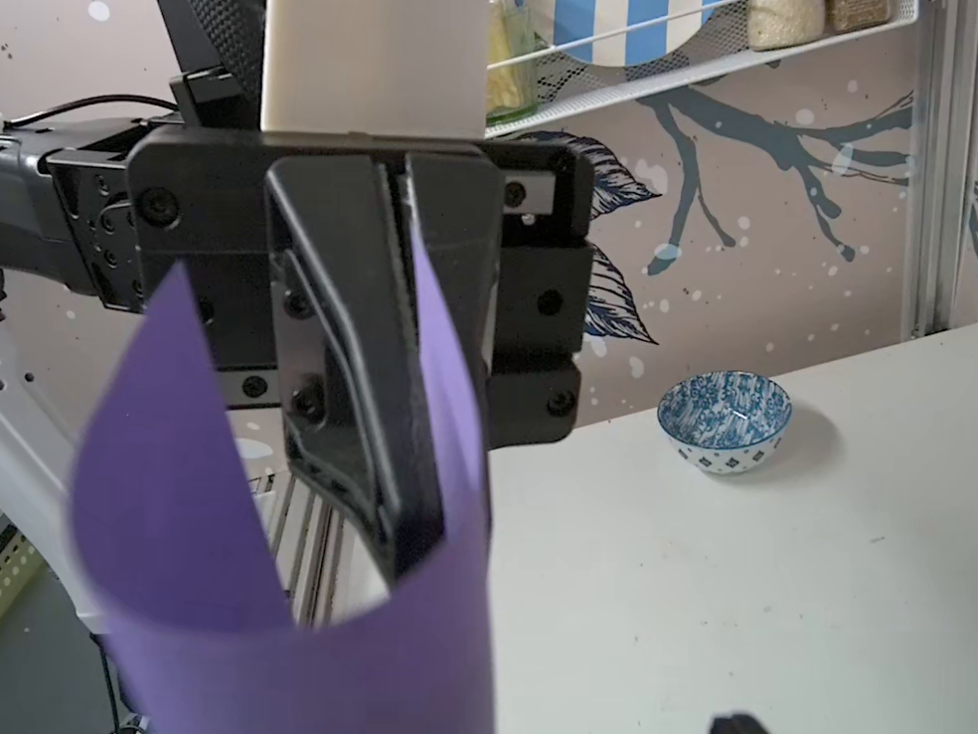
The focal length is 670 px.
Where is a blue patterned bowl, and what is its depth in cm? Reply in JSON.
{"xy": [722, 410], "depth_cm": 67.5}
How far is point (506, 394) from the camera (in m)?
0.166
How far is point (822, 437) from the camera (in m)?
0.643
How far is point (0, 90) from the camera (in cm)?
60.6
